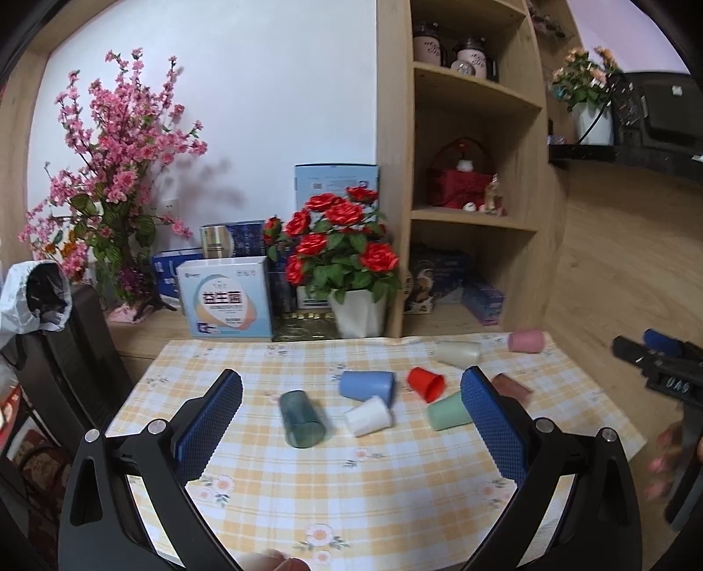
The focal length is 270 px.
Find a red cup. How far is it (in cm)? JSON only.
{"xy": [425, 384], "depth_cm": 50.8}
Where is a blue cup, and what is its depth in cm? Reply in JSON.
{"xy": [367, 386], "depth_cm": 50.0}
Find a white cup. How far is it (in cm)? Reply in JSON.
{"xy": [367, 416], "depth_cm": 43.4}
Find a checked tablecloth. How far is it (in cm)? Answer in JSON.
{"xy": [352, 492], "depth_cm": 33.6}
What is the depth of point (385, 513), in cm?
29.8
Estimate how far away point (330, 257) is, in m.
0.589
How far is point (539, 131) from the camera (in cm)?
54.0
